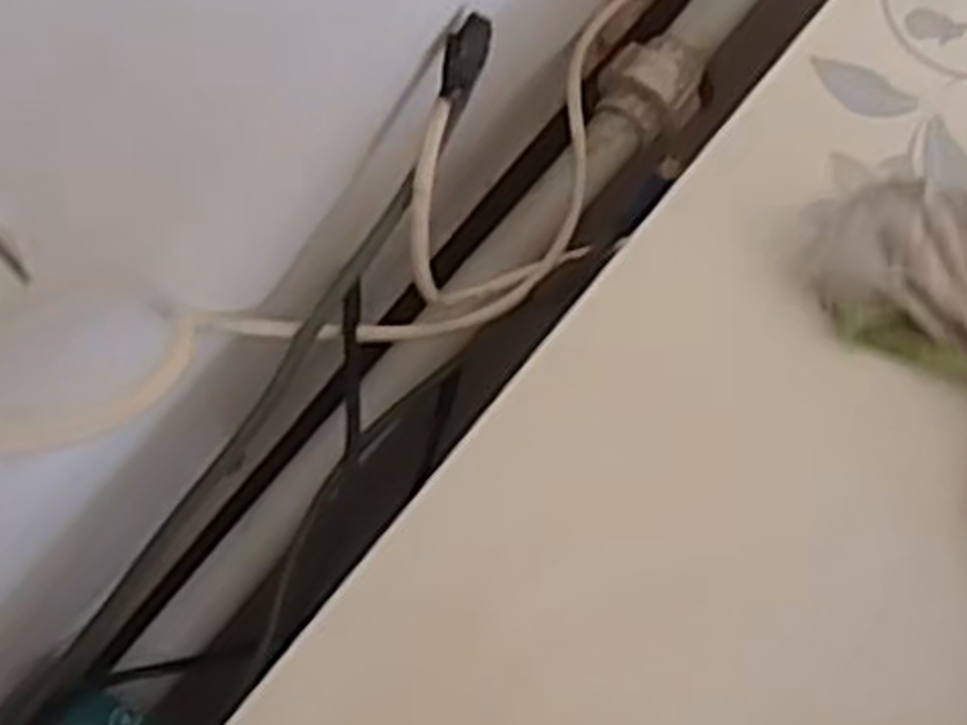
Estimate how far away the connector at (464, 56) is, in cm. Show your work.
Endpoints: (478, 12), (448, 103)
Physical span ~ 3.7 cm
Apparent span = sqrt((478 - 448)**2 + (103 - 12)**2) = 96 px
Focal length ~ 1250 px
Depth = focal length * physical span / apparent span = 1250 * 3.7 / 96 = 48.2 cm
